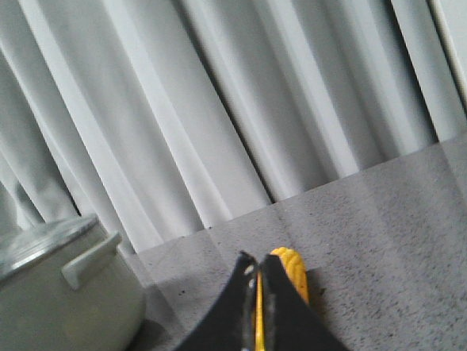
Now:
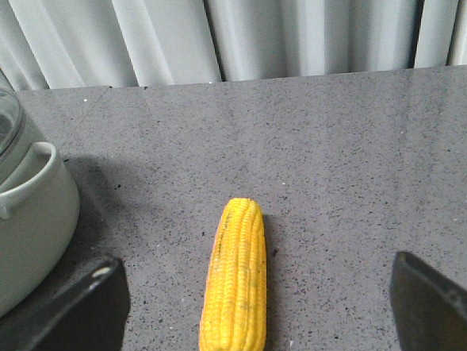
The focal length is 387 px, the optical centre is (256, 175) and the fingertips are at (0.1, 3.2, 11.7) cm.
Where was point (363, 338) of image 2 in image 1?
[420, 327]
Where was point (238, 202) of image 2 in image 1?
[276, 251]
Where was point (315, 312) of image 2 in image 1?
[366, 322]
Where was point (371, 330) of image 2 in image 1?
[428, 319]
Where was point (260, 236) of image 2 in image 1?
[298, 269]
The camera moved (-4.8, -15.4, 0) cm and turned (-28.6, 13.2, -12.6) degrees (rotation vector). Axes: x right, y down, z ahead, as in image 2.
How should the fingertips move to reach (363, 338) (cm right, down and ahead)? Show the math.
Same point in image 1: (420, 327)
Lens distortion: small
Without the rotation = (420, 327) rotated by (28.6, -13.2, 12.6) degrees = (302, 143)
Parallax in y = 143 - 338 = -195 px
Pixels from centre = 143 - 175 = -32 px
Depth = (focal length * move down - pixels from centre * move ahead) / parallax = (387 * (-15.4) - (-32) * 0) / (-195) = (-5959.8 - 0) / (-195) = -5959.8 / (-195) = 30.6 cm
Right of the camera: about 8.4 cm
Down from the camera: about 12.7 cm
From the fingertips = (right, down, depth) - fingertips = (8.4, 12.7, 30.6) - (0.1, 3.2, 11.7) = (8.3, 9.5, 18.9) cm
Between the fingers? no
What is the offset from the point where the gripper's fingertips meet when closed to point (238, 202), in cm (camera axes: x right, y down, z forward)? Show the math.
Same point in image 1: (276, 251)
Lens distortion: small
Without the rotation = (276, 251) rotated by (28.6, -13.2, 12.6) degrees = (189, 46)
Parallax in y = 46 - 202 = -156 px
Pixels from centre = 46 - 175 = -129 px
Depth = (focal length * move down - pixels from centre * move ahead) / parallax = (387 * (-15.4) - (-129) * 0) / (-156) = (-5959.8 - 0) / (-156) = -5959.8 / (-156) = 38.2 cm
Right of the camera = (x - centre x) * depth / focal length = (238 - 256) * 38.2 / 387 = -1.8 cm
Down from the camera = (y - centre y) * depth / focal length = (202 - 175) * 38.2 / 387 = 2.7 cm
From the fingertips = (right, down, depth) - fingertips = (-1.8, 2.7, 38.2) - (0.1, 3.2, 11.7) = (-1.9, -0.5, 26.5) cm
Between the fingers? no
